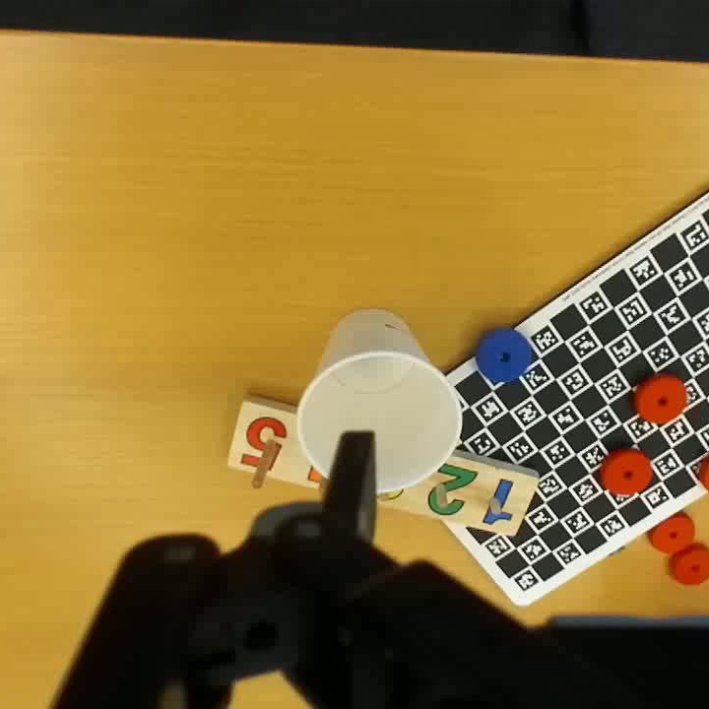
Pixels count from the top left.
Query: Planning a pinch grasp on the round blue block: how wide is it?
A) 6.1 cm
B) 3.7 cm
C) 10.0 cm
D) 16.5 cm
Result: B)
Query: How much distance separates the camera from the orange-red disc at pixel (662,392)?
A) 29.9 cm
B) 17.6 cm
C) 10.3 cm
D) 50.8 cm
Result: D)
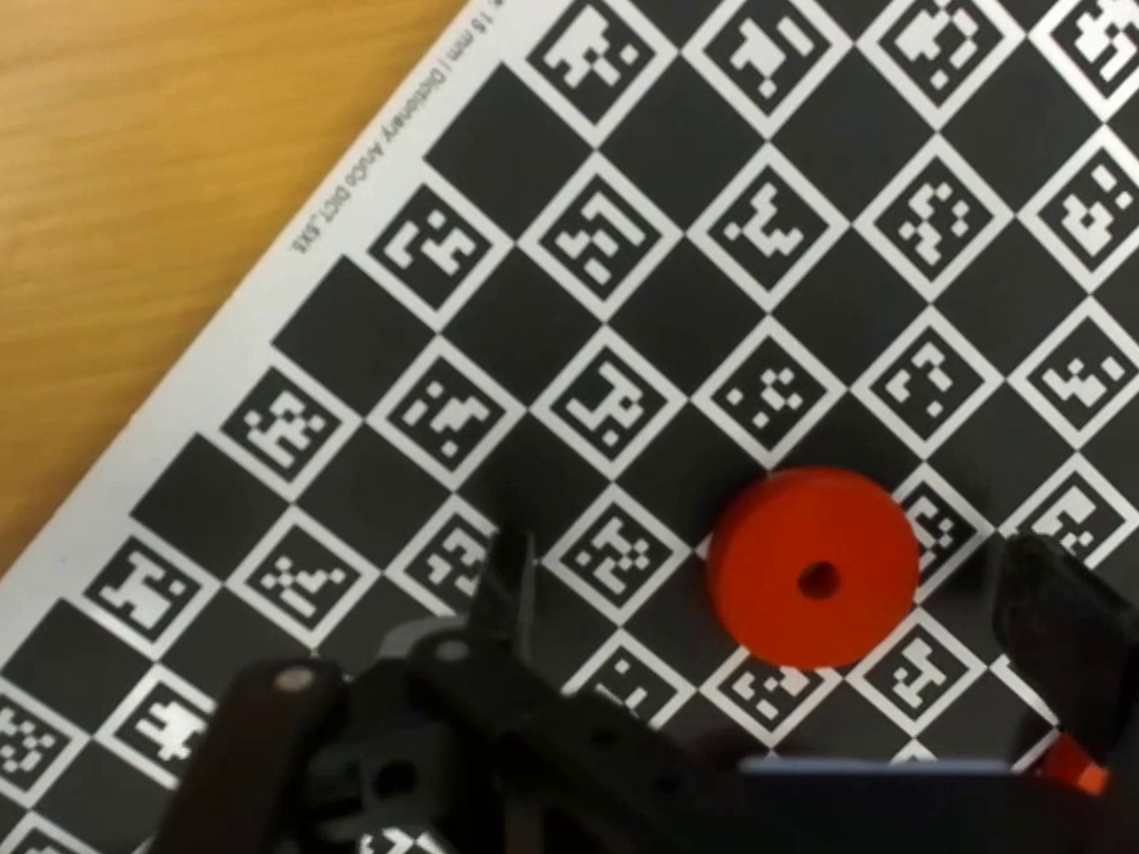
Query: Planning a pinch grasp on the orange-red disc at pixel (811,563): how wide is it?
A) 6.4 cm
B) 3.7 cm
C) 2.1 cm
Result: B)
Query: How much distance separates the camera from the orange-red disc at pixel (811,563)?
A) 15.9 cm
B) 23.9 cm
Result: A)
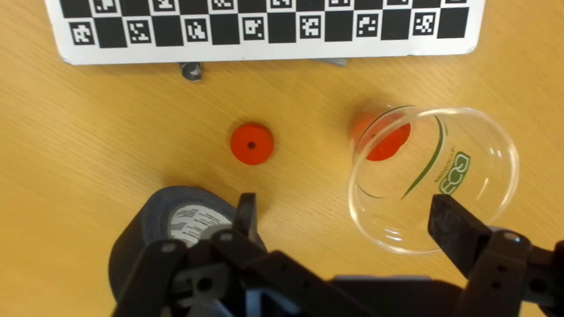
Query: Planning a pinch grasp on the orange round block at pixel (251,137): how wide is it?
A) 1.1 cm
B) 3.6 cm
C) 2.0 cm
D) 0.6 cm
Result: B)
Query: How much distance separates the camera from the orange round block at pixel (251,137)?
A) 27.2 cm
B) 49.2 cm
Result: A)
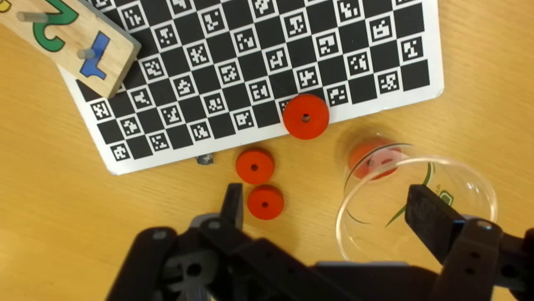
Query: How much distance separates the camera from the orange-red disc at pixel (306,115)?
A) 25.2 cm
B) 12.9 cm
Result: A)
